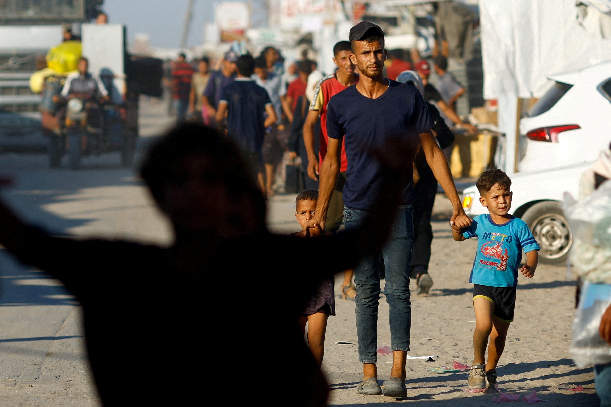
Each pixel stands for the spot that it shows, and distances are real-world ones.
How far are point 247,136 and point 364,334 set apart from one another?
10.3m

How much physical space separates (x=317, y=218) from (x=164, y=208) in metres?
4.95

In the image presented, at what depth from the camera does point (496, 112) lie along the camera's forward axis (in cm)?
2989

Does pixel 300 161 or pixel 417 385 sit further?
pixel 300 161

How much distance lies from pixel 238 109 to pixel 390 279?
1041 cm

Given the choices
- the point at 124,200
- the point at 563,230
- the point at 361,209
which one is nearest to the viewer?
the point at 361,209

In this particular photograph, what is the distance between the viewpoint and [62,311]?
40.5 feet

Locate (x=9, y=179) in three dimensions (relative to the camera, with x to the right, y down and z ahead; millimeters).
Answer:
(-673, -55, 3678)

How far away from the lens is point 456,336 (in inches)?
432

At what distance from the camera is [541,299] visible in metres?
13.1

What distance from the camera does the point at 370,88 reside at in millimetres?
8602

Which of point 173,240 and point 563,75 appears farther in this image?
point 563,75

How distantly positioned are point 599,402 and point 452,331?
9.88ft

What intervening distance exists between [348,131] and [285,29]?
61.2m

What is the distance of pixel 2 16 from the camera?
35.6m

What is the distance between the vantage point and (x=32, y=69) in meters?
35.5

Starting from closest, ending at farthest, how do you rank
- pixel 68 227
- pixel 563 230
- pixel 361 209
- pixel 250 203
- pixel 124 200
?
pixel 250 203 → pixel 361 209 → pixel 563 230 → pixel 68 227 → pixel 124 200

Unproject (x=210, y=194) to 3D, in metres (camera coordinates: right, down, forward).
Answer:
(-0.21, -0.02, 3.57)

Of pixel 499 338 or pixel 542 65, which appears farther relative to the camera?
pixel 542 65

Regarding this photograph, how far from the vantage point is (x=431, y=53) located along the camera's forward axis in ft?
139

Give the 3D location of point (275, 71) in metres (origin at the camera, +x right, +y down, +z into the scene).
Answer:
(-0.57, -2.53, 31.03)

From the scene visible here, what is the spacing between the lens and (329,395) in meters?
3.92

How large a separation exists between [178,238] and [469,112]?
119 ft
